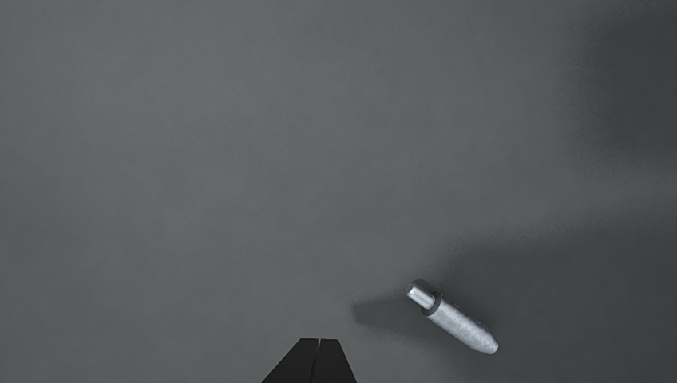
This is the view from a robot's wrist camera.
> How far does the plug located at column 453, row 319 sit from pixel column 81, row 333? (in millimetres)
About 146 mm.
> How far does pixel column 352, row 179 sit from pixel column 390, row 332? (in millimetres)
About 68 mm.
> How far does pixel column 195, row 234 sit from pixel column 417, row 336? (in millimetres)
About 94 mm.
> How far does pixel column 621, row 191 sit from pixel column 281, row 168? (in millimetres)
About 113 mm.
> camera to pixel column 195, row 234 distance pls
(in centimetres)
Close to 13.5 cm.
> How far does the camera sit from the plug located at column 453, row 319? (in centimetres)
The depth is 13.8 cm.
